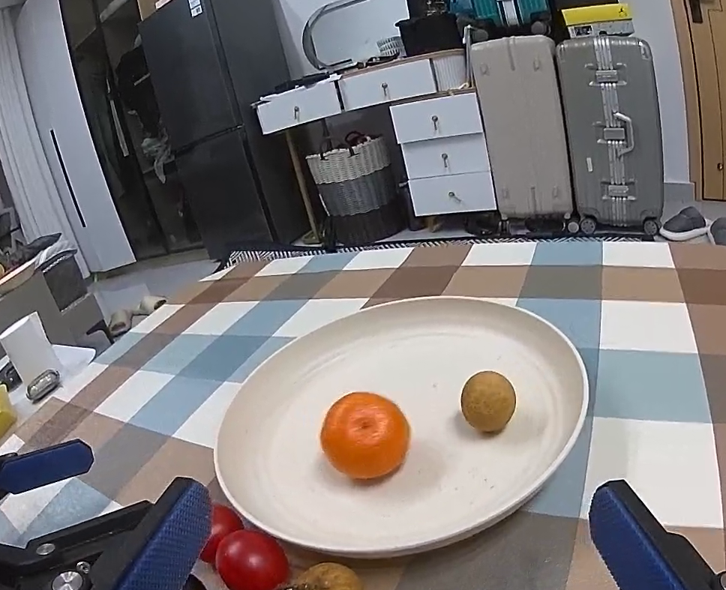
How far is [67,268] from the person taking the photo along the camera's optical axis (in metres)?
1.62

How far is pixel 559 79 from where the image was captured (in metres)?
1.40

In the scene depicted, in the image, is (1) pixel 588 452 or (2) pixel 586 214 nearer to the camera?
(1) pixel 588 452

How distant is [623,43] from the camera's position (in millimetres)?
1199

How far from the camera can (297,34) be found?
2.13 meters

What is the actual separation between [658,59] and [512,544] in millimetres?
2160

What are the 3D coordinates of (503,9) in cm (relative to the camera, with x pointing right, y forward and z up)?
(47.3, 138.1, 105.8)

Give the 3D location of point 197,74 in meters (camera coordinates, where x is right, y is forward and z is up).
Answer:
(-0.806, 1.950, 1.085)

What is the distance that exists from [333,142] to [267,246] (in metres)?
0.64

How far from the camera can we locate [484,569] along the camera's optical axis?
0.15 metres

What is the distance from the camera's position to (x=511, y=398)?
211 mm

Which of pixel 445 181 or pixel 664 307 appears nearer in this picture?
pixel 664 307

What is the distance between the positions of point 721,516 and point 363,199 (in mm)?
1877

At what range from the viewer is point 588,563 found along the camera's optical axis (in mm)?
139

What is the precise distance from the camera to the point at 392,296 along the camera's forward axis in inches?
15.72

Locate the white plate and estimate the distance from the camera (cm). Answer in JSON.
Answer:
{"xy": [260, 440], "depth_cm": 25.2}

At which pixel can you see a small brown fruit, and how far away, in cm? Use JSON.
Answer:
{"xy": [489, 402], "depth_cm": 21.0}

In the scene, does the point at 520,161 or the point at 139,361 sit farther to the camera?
the point at 520,161

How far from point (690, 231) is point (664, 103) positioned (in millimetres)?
714
